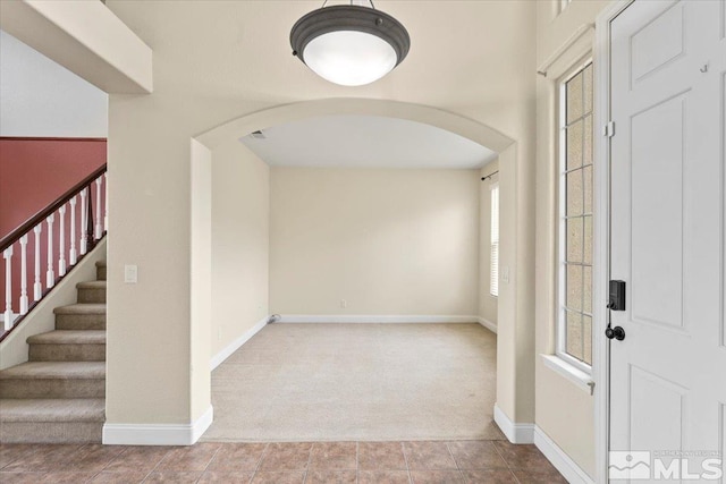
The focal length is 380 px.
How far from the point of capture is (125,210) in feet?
8.92

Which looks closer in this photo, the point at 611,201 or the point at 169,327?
the point at 611,201

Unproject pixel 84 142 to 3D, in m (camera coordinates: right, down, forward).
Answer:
(-3.69, -1.32, 5.10)

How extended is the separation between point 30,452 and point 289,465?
1780mm

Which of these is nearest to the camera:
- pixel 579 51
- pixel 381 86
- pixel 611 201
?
pixel 611 201

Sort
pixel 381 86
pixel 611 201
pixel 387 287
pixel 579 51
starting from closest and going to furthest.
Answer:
pixel 611 201, pixel 579 51, pixel 381 86, pixel 387 287

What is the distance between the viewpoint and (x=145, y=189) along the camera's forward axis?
107 inches

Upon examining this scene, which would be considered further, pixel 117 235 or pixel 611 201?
pixel 117 235

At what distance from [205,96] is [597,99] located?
97.0 inches

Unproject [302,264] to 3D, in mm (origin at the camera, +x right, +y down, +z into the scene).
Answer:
(-1109, 414, 7027)

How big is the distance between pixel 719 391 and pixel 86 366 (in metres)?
3.89

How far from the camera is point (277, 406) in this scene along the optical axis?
337 centimetres

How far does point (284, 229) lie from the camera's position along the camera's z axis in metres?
7.02

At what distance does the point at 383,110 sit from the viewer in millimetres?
2875

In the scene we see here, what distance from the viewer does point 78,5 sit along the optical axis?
2035 millimetres

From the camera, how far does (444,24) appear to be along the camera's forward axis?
2.73m

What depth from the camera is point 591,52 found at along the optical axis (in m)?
2.16

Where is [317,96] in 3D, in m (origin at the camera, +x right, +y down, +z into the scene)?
(-0.32, -1.02, 2.70)

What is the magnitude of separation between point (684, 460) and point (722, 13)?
163 cm

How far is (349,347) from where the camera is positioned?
17.6 feet

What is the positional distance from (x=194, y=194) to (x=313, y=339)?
140 inches

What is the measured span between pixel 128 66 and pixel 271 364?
3.35 metres

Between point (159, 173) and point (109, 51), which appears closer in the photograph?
point (109, 51)
